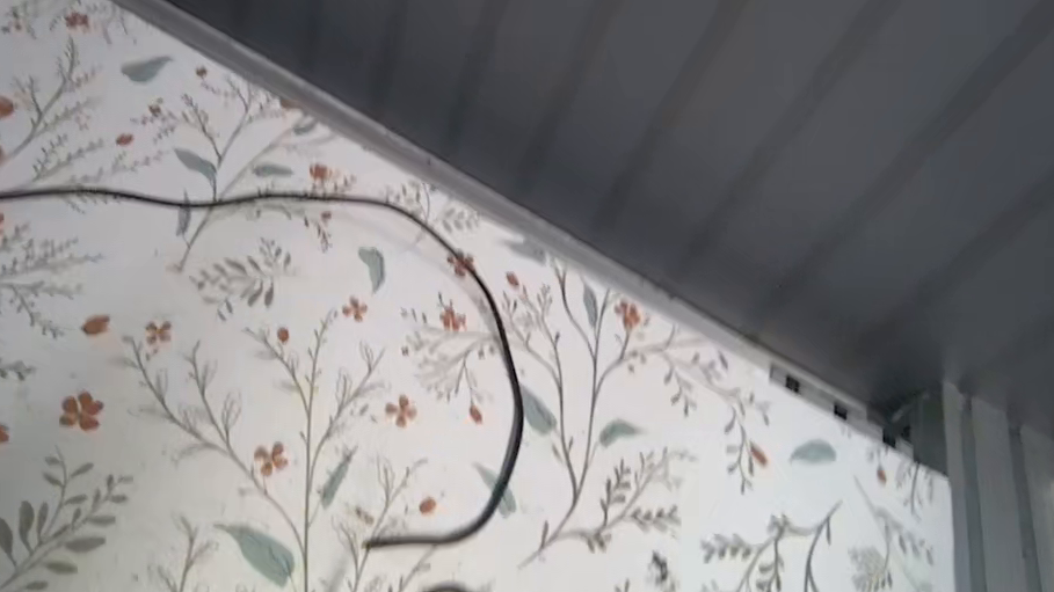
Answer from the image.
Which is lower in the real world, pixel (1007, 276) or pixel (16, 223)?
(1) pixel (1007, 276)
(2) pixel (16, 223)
2
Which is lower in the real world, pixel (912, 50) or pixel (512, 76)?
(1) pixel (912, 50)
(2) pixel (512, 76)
2
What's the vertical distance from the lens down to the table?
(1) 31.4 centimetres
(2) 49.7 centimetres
1
